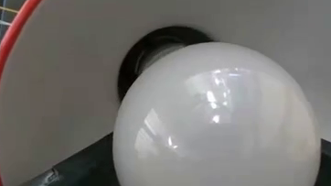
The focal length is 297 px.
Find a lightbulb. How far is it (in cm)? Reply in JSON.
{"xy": [215, 141], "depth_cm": 7.3}
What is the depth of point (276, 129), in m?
0.075
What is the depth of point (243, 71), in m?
0.079
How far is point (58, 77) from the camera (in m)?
0.102
